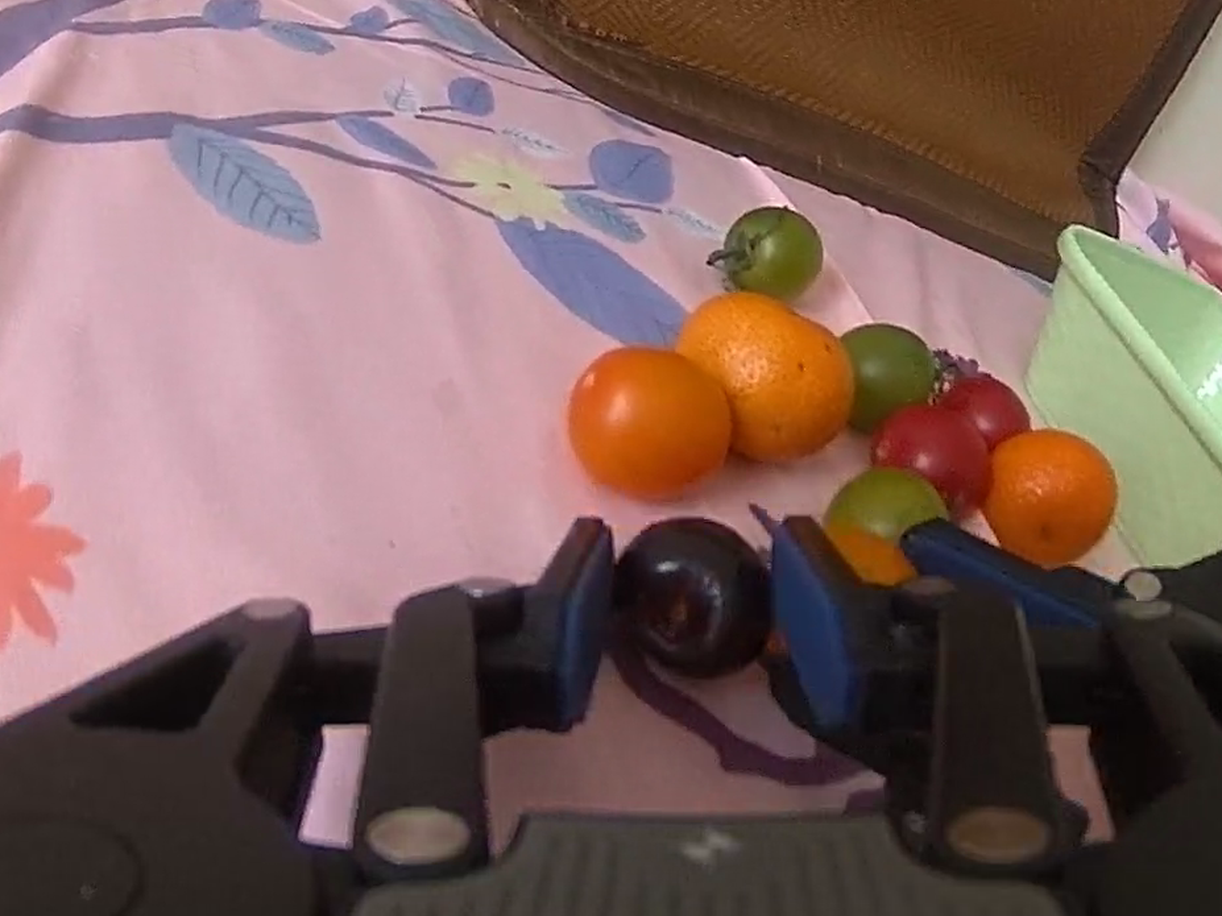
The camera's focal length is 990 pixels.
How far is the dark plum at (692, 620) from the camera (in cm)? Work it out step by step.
Actual size ≈ 2.5 cm
Opposite edges: (692, 518), (692, 679)
Size in pixels = 679 − 518 = 161 px
Depth = focal length × actual size / size in pixels = 990 × 2.5 / 161 = 15.4 cm
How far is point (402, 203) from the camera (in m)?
0.228
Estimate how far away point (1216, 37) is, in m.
0.528
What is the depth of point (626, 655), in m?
0.166
